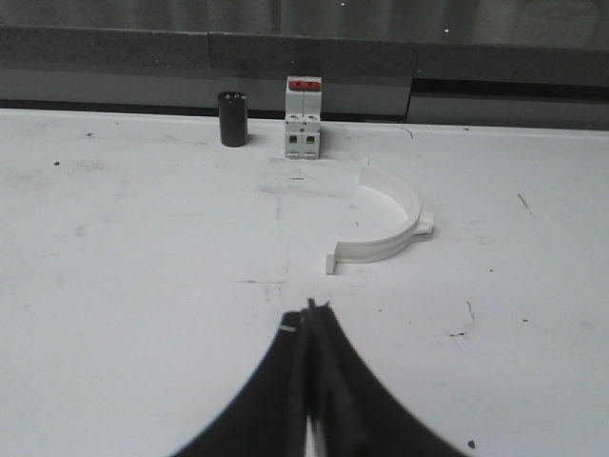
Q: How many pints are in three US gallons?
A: 24 pints
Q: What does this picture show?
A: A dark gripper points over a scuffed white table holding a small black cylinder, a white and red block-shaped component, and a curved white plastic piece.
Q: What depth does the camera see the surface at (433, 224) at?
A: Roughly 15.9 in.
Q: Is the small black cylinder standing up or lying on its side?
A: It is standing upright.
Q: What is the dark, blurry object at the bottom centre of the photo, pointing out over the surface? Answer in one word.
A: Gripper
